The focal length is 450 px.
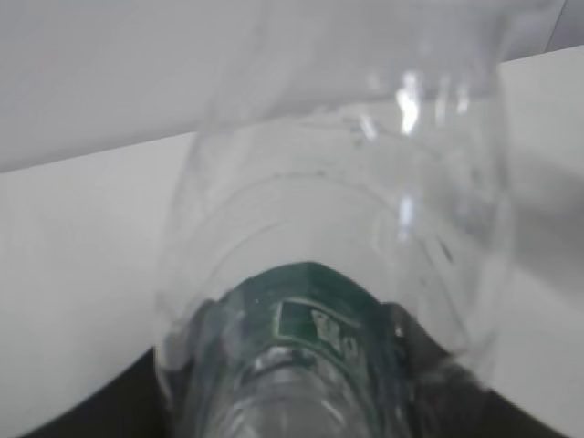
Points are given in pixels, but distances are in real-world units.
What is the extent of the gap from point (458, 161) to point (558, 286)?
151mm

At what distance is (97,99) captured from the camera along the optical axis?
285mm

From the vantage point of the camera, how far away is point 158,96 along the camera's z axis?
12.23 inches

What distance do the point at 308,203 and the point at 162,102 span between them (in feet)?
0.421

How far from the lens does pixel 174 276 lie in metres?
0.212

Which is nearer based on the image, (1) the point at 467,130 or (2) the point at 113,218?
(2) the point at 113,218

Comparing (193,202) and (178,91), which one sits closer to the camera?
(193,202)

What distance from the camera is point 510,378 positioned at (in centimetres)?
18.2

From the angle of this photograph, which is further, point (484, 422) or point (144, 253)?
point (144, 253)

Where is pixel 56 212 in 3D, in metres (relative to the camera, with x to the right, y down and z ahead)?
(-0.125, 0.004, 0.240)

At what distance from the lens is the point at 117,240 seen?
0.745 feet

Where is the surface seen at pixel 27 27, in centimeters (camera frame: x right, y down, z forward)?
(-14.0, -9.3, 24.0)

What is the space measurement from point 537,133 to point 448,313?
0.825ft

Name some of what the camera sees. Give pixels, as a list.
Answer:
- green label (315, 315)

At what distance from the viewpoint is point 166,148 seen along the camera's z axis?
307 millimetres

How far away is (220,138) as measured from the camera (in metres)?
0.335

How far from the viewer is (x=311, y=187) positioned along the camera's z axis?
29.6 centimetres

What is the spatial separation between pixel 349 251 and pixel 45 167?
0.189 m
